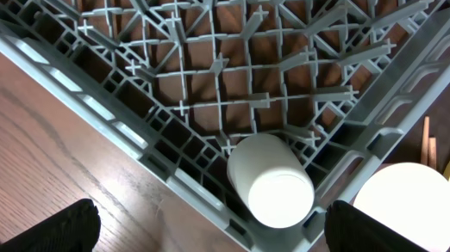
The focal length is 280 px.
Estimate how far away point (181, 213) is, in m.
0.339
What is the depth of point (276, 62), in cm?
32.7
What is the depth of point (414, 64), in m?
0.286
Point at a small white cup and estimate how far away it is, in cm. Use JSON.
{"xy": [267, 174], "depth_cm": 23.3}
